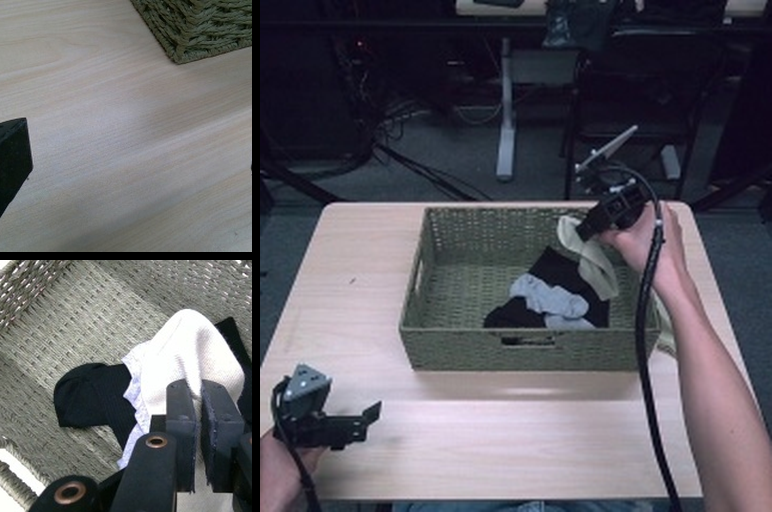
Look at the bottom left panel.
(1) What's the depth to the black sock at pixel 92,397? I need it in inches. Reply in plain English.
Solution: The camera is separated from the black sock at pixel 92,397 by 12.1 in.
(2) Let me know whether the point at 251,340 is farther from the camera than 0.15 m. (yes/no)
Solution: yes
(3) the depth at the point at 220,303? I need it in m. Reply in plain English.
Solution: In this image, the depth of the point at 220,303 is roughly 0.280 m.
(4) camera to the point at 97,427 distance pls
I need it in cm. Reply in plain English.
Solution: The depth of the point at 97,427 is 31.0 cm.
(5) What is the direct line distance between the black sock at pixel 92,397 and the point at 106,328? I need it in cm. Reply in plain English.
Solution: The segment joining the black sock at pixel 92,397 and the point at 106,328 has a length of 9.1 cm.
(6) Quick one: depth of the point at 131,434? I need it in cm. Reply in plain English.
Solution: The camera is separated from the point at 131,434 by 28.3 cm.
